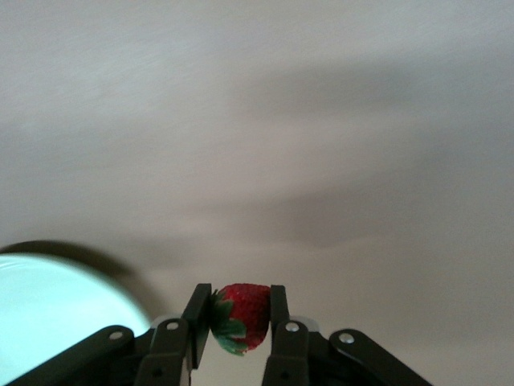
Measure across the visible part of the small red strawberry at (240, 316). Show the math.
Actual size ≈ 3.2 cm
Edge pixels: (240, 283), (240, 355)
Size in pixels = 355 - 283 = 72 px
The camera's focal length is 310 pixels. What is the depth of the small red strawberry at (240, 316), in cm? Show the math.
Distance = focal length * actual size / size in pixels = 310 * 3.2 / 72 = 13.8 cm
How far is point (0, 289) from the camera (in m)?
0.258
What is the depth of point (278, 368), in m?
0.088
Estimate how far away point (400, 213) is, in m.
0.243
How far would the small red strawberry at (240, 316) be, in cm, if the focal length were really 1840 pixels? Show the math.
Distance = focal length * actual size / size in pixels = 1840 * 3.2 / 72 = 81.8 cm
